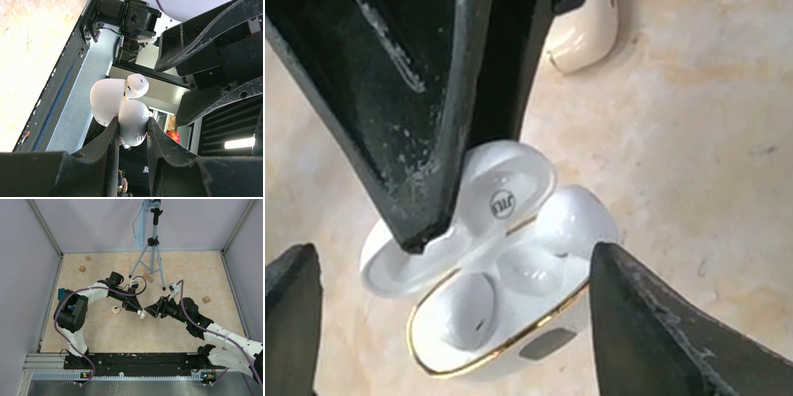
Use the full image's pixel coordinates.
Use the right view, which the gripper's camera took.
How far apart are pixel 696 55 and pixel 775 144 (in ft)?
0.189

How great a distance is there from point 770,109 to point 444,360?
0.627 feet

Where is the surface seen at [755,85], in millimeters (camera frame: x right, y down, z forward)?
(92, -46, 329)

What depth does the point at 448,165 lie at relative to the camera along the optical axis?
0.174 meters

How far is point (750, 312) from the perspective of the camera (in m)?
0.306

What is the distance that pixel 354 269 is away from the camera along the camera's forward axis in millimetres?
452

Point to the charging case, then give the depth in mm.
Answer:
(507, 301), 182 mm

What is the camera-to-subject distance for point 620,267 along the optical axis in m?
0.129

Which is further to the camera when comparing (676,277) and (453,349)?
(676,277)

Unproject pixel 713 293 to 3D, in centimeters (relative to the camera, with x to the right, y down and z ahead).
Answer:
(7.1, 3.7, 31.7)

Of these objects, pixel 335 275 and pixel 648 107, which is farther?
pixel 335 275

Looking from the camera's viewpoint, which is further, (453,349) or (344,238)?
(344,238)

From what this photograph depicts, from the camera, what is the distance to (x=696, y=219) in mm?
329

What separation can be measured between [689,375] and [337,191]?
1.364ft

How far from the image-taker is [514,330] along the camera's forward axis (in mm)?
182

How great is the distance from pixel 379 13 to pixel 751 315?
0.189 m

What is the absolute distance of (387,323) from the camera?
1.388ft

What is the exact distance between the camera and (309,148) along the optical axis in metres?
0.512
